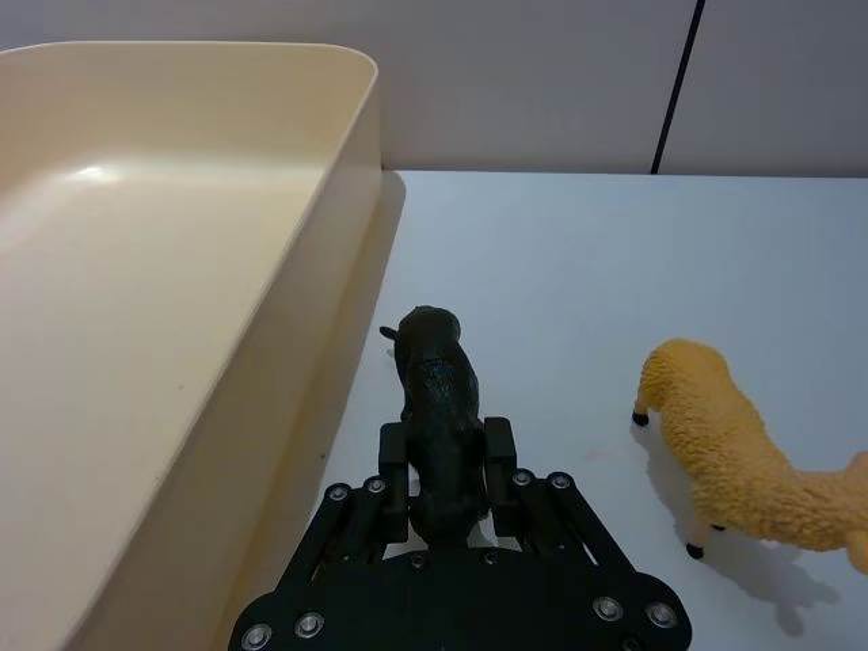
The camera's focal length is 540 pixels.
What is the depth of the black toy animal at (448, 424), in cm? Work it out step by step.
True size ≈ 2.3 cm
Edges: (406, 431), (480, 420)
Size in the image = √((480 − 406)² + (431 − 420)²) = 75 px
Distance = focal length × true size ÷ size in the image = 540 × 2.3 ÷ 75 = 16.6 cm
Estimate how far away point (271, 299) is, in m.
0.16
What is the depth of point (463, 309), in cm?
26.3
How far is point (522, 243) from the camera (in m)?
0.30
